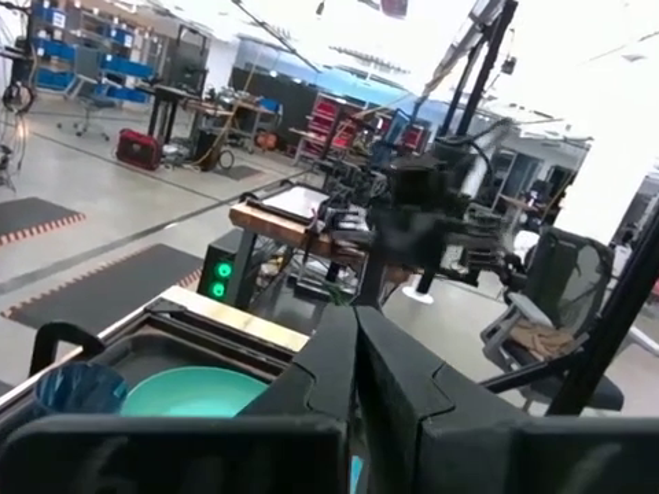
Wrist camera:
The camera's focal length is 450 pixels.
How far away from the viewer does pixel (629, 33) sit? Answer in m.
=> ~4.17 m.
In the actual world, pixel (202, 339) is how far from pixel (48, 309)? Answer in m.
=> ~1.82 m.
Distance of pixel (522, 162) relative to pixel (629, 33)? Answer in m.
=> ~1.50 m.
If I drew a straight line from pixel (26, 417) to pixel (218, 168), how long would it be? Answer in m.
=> ~5.81 m.
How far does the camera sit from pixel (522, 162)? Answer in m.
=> ~5.11 m.
